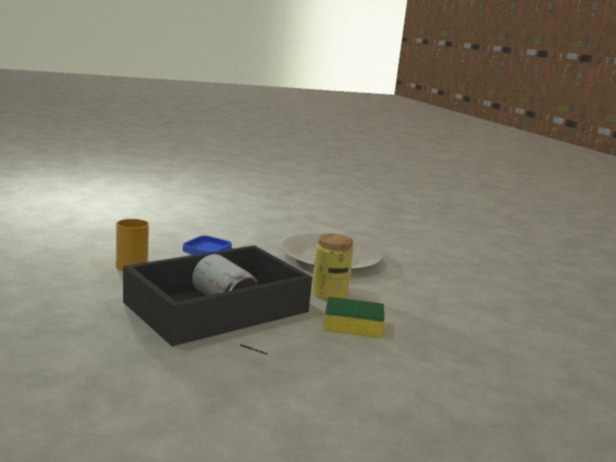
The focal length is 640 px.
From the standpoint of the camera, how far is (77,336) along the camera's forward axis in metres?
1.078

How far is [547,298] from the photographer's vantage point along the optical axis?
146.5 centimetres

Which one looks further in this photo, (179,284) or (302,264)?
(302,264)

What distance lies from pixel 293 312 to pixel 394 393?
0.981 ft

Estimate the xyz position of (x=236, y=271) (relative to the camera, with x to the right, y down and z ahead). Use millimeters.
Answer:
(-133, 77, 1199)

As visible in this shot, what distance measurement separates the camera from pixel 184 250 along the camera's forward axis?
1514 millimetres

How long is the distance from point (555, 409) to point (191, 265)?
71.2cm

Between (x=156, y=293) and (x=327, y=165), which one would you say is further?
(x=327, y=165)

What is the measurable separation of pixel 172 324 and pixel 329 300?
1.033ft

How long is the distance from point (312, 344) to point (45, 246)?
28.05 inches

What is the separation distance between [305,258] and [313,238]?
0.389ft

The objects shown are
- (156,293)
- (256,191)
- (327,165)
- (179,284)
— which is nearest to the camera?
(156,293)

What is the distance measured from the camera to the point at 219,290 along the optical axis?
1.186 m

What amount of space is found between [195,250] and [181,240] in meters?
0.108

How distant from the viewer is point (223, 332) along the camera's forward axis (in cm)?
114.1

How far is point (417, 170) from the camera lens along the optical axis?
8.942ft

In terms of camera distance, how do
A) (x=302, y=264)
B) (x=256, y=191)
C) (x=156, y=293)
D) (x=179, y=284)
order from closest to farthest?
(x=156, y=293), (x=179, y=284), (x=302, y=264), (x=256, y=191)

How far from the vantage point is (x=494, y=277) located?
1563 mm

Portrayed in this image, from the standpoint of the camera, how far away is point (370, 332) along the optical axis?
118.6 cm

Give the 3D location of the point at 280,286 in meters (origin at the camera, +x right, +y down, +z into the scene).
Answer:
(-0.051, 0.104, 1.197)

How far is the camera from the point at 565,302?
144.9cm

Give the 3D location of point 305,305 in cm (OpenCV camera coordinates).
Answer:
(-0.5, 14.6, 125.4)

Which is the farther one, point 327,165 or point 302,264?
point 327,165
